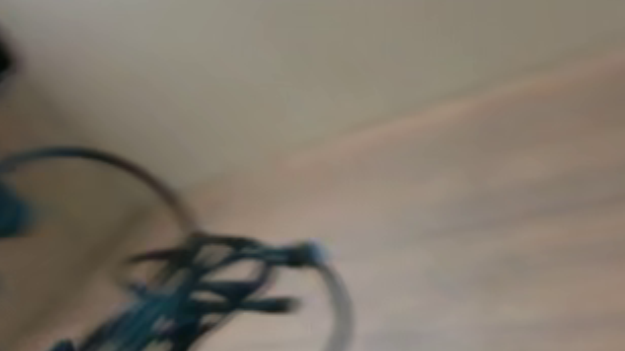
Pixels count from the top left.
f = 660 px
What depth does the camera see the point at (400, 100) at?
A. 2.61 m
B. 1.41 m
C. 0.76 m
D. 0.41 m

C.

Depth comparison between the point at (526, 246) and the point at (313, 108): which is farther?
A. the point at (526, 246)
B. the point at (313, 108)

B.

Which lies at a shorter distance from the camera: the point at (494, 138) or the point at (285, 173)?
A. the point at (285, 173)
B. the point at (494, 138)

B.

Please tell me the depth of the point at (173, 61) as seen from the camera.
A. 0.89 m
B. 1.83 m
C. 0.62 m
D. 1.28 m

A.

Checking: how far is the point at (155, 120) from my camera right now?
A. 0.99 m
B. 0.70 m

A.

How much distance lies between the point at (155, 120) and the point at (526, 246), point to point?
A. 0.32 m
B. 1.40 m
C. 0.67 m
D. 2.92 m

C.

